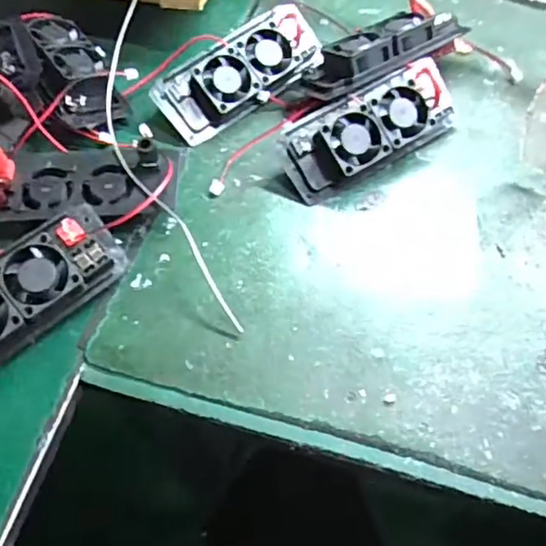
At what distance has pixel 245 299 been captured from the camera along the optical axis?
1.253 ft

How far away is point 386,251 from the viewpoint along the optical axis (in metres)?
0.400

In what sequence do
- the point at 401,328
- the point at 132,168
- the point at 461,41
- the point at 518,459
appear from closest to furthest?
the point at 518,459
the point at 401,328
the point at 132,168
the point at 461,41

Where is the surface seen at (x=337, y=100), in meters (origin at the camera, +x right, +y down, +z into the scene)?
(0.047, -0.124, 0.421)

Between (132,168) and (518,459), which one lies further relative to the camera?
(132,168)

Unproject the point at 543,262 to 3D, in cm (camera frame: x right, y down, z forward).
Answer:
(18.0, -0.7, 39.0)

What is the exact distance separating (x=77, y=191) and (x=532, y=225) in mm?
317

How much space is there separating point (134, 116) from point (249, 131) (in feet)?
0.305

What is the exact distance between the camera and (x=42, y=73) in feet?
1.410

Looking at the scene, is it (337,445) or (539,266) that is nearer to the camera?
(337,445)

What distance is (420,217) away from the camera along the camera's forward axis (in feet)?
1.357

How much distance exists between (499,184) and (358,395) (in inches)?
7.70

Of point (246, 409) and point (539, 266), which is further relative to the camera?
point (539, 266)

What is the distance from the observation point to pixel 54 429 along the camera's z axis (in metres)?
0.346

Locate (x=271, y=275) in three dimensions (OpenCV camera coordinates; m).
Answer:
(-0.001, 0.002, 0.393)

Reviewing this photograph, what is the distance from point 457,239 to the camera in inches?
15.85

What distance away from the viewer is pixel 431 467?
1.076 ft

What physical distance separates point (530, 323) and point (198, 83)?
286 millimetres

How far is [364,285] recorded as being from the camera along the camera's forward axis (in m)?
0.388

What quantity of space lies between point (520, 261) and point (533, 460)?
13.1 centimetres

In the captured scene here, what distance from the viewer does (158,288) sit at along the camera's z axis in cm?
38.7

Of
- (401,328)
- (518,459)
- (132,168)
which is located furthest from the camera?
(132,168)

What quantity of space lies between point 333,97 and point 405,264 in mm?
131
